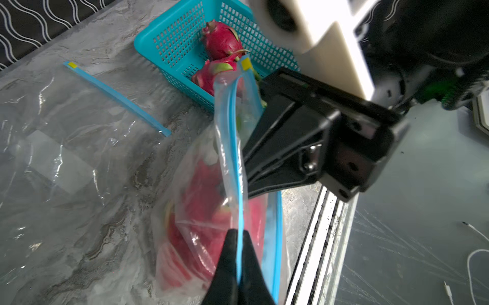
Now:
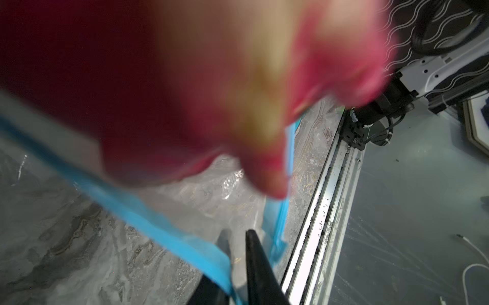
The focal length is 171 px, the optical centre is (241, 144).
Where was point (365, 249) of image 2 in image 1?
[372, 241]
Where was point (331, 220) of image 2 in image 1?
[338, 215]
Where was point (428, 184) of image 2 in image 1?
[433, 174]
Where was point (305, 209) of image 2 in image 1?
[313, 205]
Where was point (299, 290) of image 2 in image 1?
[309, 281]
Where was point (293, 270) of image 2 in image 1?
[303, 263]
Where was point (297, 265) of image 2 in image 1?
[307, 258]
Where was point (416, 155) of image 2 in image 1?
[421, 146]
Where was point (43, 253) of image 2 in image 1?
[79, 258]
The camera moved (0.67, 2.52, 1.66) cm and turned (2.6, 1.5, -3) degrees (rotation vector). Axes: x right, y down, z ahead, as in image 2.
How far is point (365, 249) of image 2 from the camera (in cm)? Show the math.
In image 1: (372, 241)
Lens distortion: small, but non-square pixels can throw off triangulation
Estimated depth ≈ 36.2 cm
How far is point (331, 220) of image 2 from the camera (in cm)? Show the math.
In image 1: (338, 215)
Lens distortion: small
Without the rotation = (338, 215) rotated by (-2.6, -1.5, 3) degrees = (330, 228)
Parallax in y = 228 − 220 = 8 px, too small to triangulate
Estimated depth ≈ 37.1 cm
